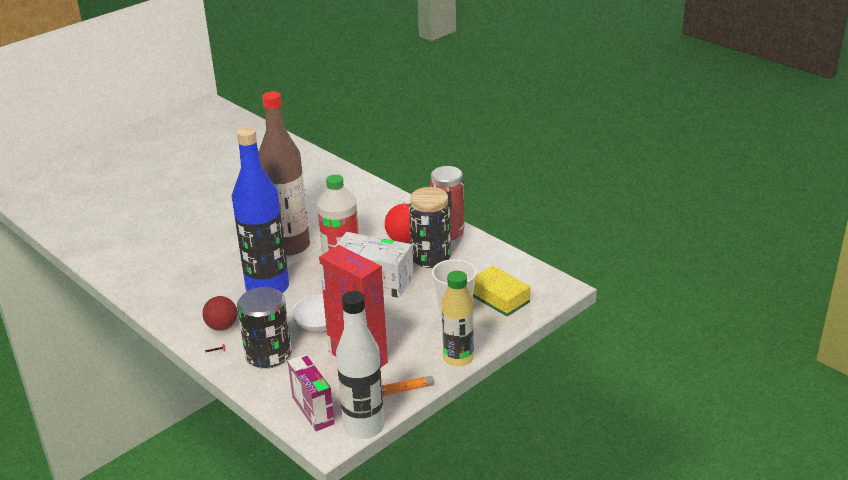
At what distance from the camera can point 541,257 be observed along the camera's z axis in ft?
11.278

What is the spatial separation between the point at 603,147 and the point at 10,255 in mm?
2396

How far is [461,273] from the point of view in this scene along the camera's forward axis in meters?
1.584

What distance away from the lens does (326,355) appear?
1676 mm

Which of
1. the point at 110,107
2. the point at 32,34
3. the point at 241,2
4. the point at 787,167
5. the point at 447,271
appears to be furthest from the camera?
the point at 241,2

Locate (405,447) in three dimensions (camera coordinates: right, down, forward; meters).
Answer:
(-0.048, 0.537, 2.732)

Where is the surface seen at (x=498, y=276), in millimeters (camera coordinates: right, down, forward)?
(126, 62, 1782)

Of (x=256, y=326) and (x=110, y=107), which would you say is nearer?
(x=256, y=326)

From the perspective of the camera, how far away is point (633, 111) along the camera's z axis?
4.291 meters

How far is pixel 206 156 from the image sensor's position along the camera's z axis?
2.240 meters

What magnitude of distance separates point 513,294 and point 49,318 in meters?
1.222

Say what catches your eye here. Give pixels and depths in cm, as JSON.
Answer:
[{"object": "bottle", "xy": [336, 213], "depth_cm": 183.5}]

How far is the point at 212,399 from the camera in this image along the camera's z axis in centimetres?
289.9

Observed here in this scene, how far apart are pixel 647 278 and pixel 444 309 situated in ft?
6.078

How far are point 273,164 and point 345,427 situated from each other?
516 mm

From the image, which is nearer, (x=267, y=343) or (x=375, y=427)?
(x=375, y=427)

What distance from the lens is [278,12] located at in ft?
17.485

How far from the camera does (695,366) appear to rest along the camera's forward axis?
9.724 feet
